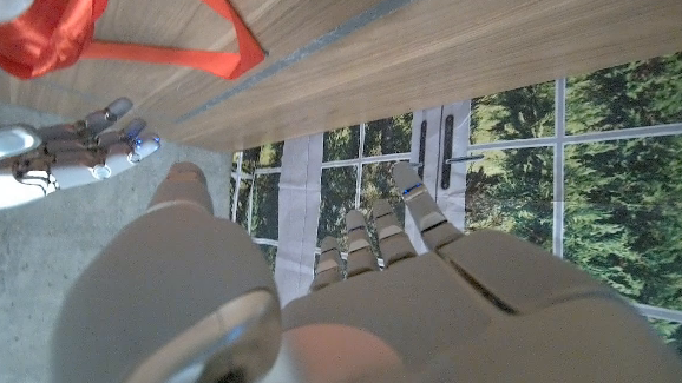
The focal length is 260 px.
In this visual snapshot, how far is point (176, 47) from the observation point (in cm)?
34.4

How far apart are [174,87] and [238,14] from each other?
0.814ft

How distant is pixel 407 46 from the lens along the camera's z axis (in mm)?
341

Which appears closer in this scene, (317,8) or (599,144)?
(317,8)

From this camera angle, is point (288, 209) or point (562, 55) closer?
point (562, 55)

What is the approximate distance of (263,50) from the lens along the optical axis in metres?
0.35

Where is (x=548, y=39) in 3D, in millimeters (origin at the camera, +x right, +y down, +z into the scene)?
(235, -159, 330)

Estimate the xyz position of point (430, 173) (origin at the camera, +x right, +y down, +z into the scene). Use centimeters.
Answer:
(16.0, -2.9, 49.8)

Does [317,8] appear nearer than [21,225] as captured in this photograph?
Yes

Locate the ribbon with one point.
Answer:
(57, 40)

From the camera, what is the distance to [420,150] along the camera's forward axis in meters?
0.52

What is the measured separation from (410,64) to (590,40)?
0.638 feet

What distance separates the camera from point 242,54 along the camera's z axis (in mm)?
338

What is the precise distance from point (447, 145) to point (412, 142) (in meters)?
0.07

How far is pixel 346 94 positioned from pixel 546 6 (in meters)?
0.27

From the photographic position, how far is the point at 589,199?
0.37 meters

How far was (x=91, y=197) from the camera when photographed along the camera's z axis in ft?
2.13

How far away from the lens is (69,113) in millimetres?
591
